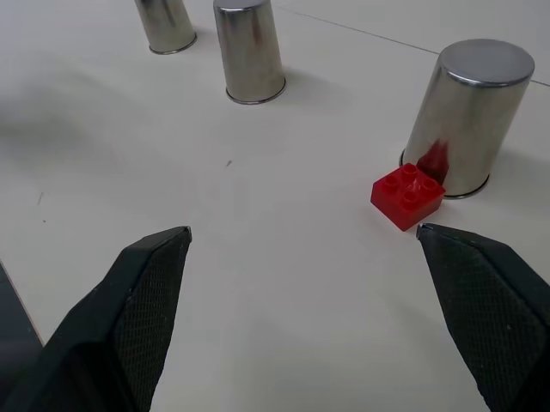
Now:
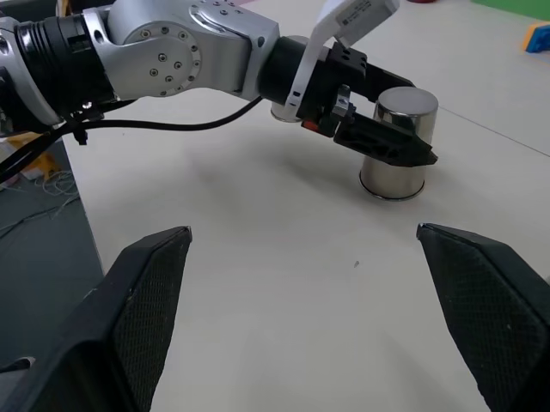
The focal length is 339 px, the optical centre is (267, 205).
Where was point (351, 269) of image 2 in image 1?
[230, 172]
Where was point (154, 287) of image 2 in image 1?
on the gripper
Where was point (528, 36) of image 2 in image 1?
out of view
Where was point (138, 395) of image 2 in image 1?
on the gripper
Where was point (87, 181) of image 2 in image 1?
out of view
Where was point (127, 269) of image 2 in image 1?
on the gripper
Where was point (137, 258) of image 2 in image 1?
on the gripper
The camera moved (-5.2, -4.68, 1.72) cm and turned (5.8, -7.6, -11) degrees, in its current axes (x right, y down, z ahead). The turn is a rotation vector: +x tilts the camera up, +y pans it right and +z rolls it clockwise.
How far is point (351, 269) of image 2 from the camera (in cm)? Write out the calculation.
Match in image 1: (230, 172)
Lens distortion: small
Without the rotation = (230, 172) rotated by (-5.8, 7.6, 11) degrees = (279, 204)
Shift in x = 279 − 351 = -72 px
Pixels from centre = 279 − 267 = 12 px
Depth = (focal length × move right − pixels from centre × move ahead) / shift = (339 × (-5.2) − 12 × 1.72) / (-72) = (-1762.8 − 20.64) / (-72) = -1783.44 / (-72) = 24.8 cm
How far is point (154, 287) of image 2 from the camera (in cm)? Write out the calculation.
Match in image 1: it moves with the camera, so can't triangulate
Depth ≈ 7.3 cm
